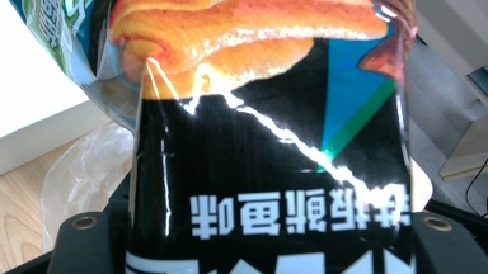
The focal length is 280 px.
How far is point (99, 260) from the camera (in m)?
0.064
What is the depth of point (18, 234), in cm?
23.5
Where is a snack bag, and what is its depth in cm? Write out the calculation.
Position in the image: (267, 157)
Edge pixels: (134, 152), (408, 152)
Span in the image = 408 - 134 = 274 px
Real span ≈ 6.0 cm
Depth = focal length * real span / span in the image = 280 * 6.0 / 274 = 6.1 cm
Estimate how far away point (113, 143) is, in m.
0.213
